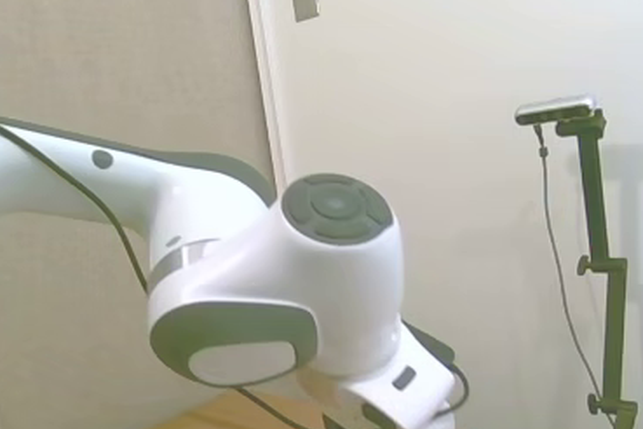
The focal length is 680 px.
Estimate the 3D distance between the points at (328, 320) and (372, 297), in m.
0.033
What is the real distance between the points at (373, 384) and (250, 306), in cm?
13.0
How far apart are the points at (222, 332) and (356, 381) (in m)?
0.126
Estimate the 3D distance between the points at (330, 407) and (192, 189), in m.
0.230
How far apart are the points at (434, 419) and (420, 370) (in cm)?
4.2
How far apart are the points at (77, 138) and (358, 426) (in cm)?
31.8
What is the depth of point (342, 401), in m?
0.524
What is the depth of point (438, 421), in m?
0.532
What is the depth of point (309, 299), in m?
0.434
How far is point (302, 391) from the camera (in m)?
0.621
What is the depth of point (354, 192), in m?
0.433
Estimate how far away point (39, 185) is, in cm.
45.0
